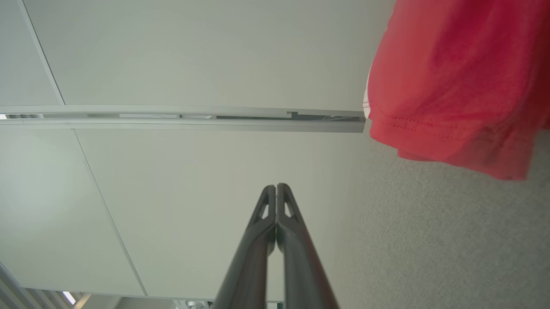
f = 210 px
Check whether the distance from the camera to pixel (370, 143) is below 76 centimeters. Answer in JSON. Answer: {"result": true}
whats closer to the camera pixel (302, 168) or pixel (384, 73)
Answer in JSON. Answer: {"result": "pixel (384, 73)"}
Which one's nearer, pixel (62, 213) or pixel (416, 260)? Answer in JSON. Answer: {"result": "pixel (416, 260)"}
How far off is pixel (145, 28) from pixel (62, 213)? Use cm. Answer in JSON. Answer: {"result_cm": 93.4}
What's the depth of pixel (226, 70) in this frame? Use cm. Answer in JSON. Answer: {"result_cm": 64.5}
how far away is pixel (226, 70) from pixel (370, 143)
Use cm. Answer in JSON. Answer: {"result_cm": 49.8}
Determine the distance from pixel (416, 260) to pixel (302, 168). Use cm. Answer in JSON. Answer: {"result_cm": 56.9}
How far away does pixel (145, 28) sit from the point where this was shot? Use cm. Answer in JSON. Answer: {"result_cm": 59.9}
